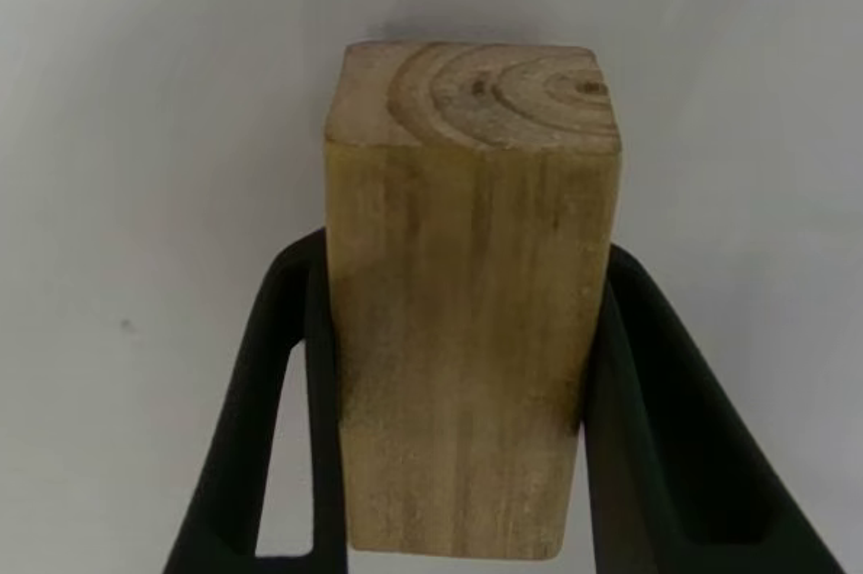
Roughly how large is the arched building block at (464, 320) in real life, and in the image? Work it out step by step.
Real span ≈ 6.5 cm
Edge pixels: (454, 556), (477, 42)
Apparent span = √((477 - 454)² + (556 - 42)²) = 515 px
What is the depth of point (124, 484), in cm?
17.2
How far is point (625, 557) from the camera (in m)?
0.085
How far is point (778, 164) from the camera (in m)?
0.125
